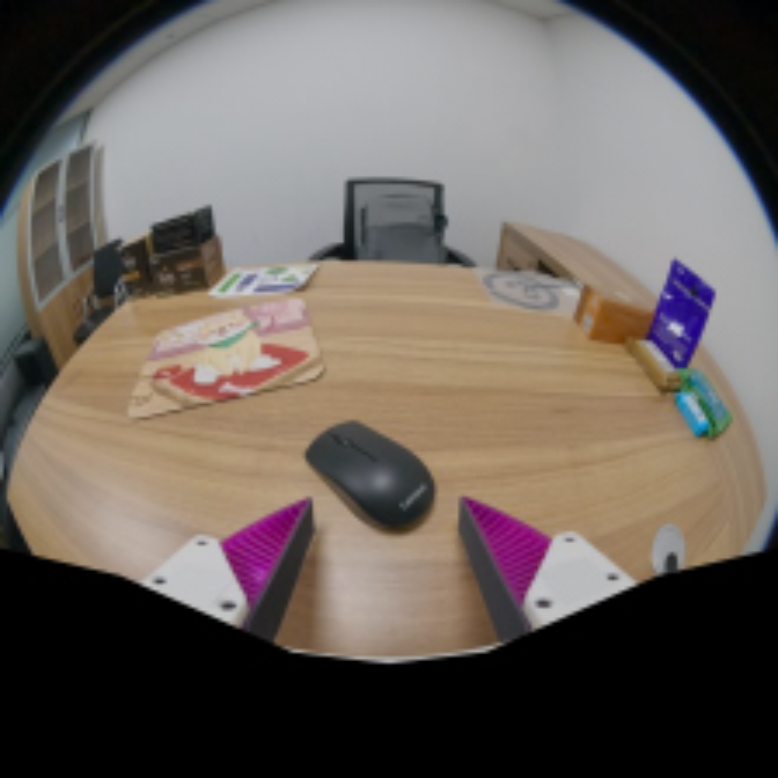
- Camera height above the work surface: 0.213 m
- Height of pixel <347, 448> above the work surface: 0.026 m
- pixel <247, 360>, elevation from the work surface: 0.000 m
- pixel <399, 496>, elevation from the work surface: 0.030 m
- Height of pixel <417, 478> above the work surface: 0.030 m
